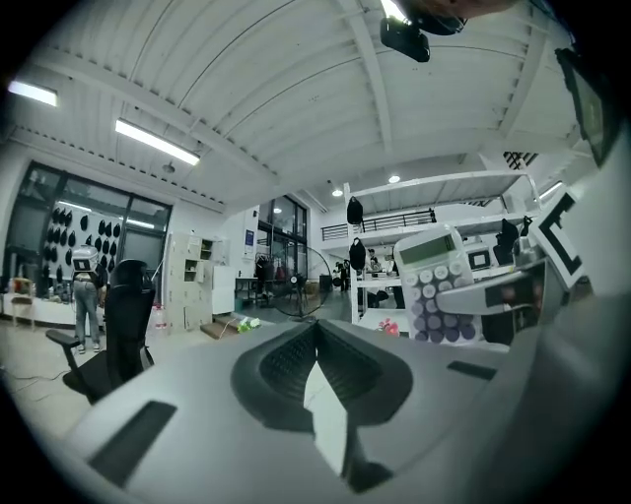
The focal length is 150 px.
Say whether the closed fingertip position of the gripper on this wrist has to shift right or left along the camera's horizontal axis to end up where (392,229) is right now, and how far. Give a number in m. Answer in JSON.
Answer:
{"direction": "right", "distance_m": 0.633}

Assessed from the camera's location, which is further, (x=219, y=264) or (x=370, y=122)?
(x=219, y=264)

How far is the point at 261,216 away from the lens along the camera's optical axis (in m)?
4.944

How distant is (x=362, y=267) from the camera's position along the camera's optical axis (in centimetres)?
120.0

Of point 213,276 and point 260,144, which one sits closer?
point 260,144

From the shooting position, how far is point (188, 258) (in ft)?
7.529

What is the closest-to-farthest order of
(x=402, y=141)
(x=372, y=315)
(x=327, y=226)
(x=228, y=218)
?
(x=372, y=315), (x=402, y=141), (x=228, y=218), (x=327, y=226)

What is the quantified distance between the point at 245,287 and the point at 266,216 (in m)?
2.707

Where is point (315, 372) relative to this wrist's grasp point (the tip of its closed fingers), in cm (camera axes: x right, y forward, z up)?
(-1.0, 31.9, -37.4)

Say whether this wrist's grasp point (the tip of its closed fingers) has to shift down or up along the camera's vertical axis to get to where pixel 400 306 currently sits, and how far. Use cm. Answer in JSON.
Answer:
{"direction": "down", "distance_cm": 99.3}

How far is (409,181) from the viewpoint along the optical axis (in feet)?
3.662

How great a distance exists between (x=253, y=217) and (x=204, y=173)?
214.5 centimetres

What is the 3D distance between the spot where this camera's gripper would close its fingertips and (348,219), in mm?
1276

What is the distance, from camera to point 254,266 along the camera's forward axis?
4.098m

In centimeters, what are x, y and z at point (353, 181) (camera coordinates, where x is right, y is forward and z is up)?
(159.2, 582.7, 287.0)

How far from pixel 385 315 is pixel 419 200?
130.8cm

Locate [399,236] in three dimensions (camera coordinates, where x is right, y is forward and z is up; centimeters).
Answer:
(78.6, 127.7, 12.1)

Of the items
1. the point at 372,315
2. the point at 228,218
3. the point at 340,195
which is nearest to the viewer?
the point at 372,315

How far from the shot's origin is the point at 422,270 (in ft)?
0.543

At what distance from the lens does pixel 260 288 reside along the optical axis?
13.362ft

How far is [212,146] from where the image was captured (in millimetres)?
1424

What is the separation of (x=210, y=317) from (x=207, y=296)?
0.431 m

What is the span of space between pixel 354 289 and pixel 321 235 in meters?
6.870

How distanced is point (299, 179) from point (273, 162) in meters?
0.504

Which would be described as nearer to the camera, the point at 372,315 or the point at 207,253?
the point at 372,315

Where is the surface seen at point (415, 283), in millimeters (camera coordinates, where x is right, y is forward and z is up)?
(130, 170, -44)

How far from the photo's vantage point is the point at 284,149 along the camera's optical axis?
6.225 feet
